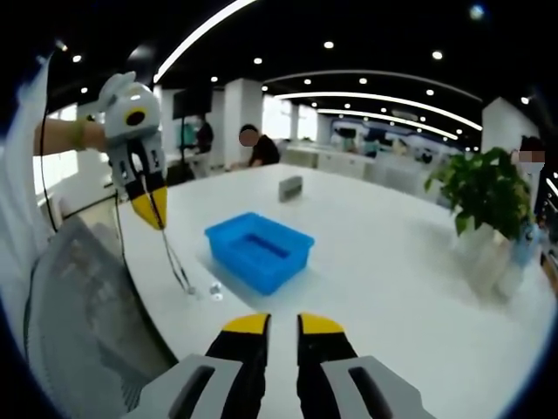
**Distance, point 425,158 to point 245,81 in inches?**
194.7in.

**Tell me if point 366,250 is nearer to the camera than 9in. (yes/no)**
No.

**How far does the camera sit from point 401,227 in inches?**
19.5in.

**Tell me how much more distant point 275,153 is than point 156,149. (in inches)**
76.9in.

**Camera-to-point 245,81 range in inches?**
124.2in.

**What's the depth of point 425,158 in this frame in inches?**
143.9in.

